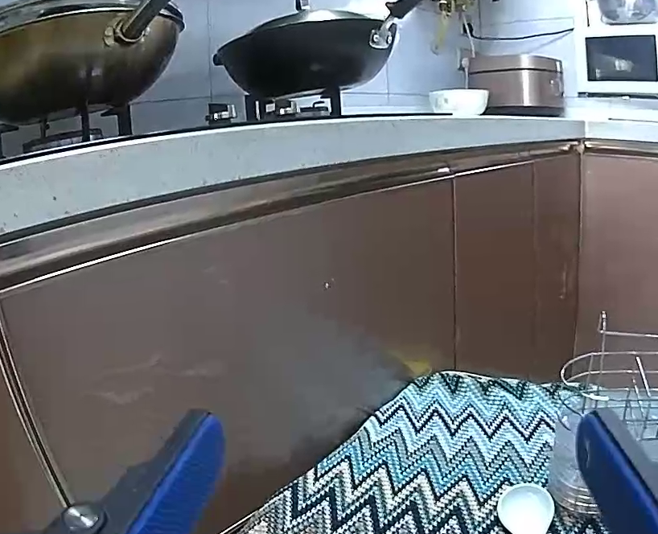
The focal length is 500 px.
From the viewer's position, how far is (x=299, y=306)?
491 mm

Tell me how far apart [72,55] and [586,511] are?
27.34 inches

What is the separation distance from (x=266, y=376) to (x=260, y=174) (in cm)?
19.1

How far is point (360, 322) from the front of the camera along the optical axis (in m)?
0.563

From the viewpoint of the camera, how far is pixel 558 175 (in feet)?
3.152

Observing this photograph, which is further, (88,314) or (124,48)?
(124,48)

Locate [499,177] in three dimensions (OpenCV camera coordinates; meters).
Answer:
(0.272, -0.147, 0.758)

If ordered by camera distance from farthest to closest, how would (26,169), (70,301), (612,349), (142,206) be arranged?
(612,349) → (142,206) → (70,301) → (26,169)

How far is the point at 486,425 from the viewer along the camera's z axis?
0.528 meters

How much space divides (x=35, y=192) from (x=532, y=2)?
5.867 feet

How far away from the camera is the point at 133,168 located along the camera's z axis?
34.4 centimetres

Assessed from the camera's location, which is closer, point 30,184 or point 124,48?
point 30,184

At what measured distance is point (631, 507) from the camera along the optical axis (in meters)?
0.074

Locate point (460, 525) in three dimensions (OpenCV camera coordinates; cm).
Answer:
(11.1, 23.0, 38.5)

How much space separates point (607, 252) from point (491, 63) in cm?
73.2

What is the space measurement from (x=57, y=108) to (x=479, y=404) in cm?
63.8

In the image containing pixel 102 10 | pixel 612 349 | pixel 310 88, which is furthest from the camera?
pixel 612 349

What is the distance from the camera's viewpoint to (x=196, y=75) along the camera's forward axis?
38.33 inches

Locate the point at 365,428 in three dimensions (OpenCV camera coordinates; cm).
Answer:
(4.0, 18.8, 55.6)

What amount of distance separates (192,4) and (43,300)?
33.36 inches

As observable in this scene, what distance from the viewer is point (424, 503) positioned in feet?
1.381

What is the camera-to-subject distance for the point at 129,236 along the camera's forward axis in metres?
0.355

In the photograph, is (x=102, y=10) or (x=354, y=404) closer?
(x=102, y=10)
